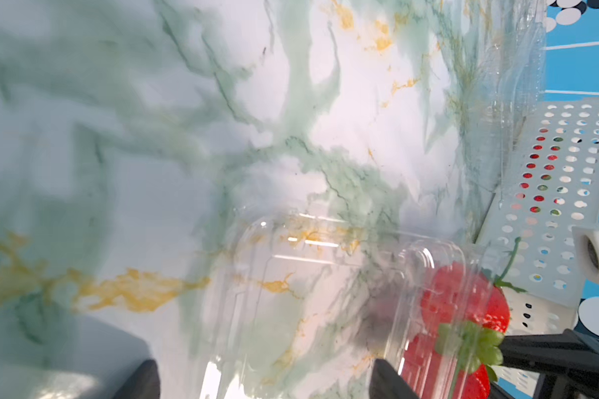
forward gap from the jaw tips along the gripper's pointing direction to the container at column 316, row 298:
0.05 meters
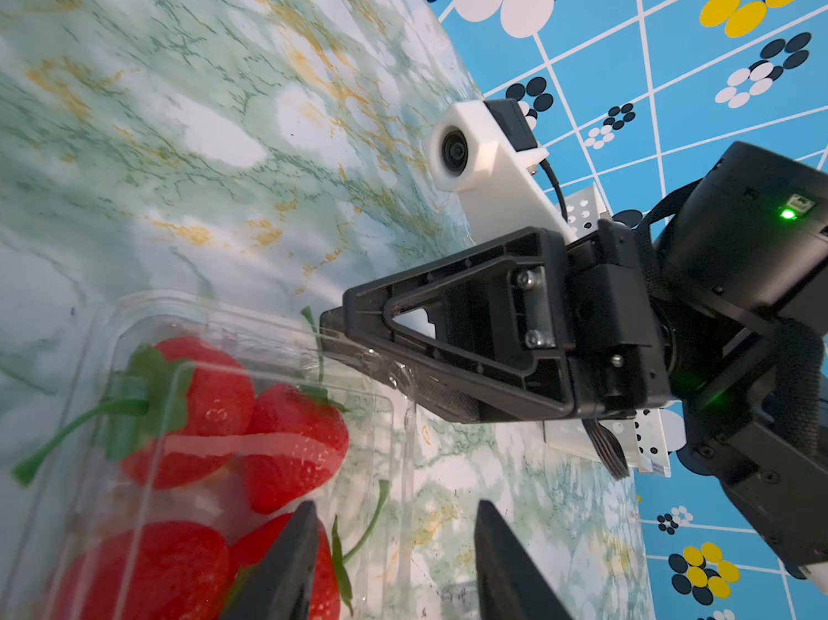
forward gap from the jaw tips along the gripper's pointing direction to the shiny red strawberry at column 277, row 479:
0.03 meters
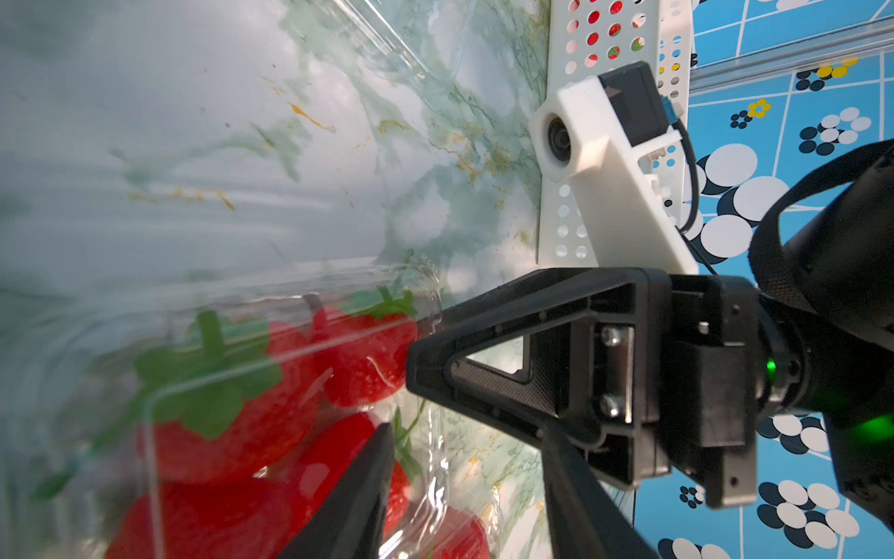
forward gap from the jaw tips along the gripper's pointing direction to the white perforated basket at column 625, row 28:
0.20 meters
